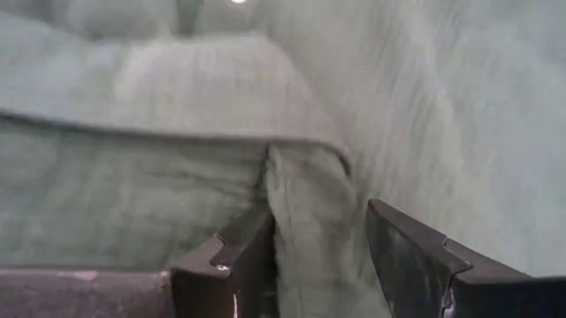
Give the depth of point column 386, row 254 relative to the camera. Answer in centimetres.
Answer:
It's 8cm away.
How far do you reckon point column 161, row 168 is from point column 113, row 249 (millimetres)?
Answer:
I get 31mm.
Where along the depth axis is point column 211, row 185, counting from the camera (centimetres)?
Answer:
10cm, roughly.
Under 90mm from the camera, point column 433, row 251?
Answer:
yes
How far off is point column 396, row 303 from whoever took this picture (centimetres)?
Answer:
Looks like 8cm.
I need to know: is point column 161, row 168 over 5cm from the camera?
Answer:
yes
